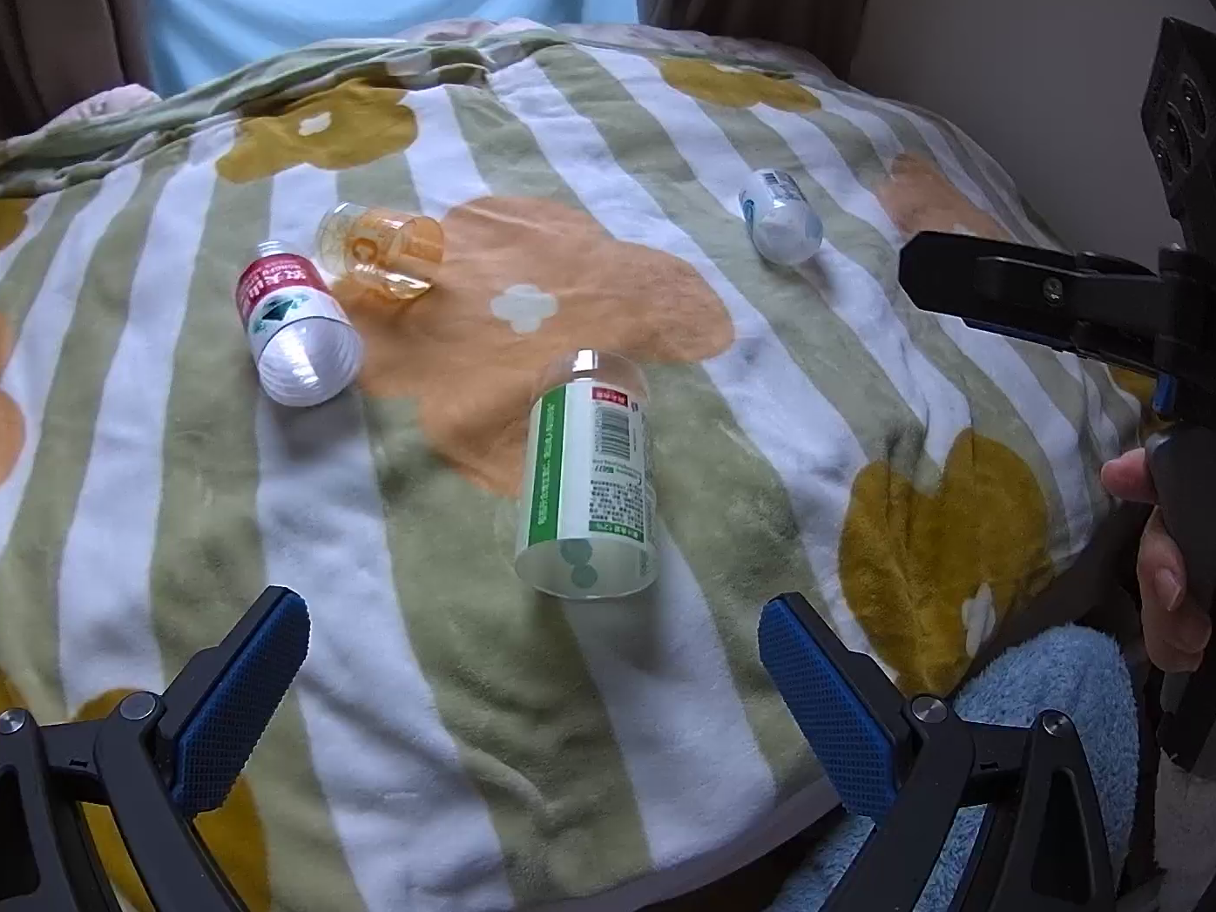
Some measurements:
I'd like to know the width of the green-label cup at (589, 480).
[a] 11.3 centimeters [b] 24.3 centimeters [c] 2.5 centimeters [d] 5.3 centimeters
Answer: [d]
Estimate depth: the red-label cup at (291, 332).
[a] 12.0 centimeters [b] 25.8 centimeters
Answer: [b]
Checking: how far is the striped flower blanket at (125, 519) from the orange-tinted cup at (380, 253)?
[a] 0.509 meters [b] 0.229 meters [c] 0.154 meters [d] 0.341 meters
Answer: [b]
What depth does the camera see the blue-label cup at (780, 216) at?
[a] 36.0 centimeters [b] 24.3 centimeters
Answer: [a]
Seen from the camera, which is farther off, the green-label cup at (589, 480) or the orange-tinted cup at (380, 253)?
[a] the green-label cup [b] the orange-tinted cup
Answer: [b]
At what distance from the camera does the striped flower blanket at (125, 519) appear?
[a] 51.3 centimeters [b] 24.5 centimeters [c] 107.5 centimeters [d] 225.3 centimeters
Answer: [b]
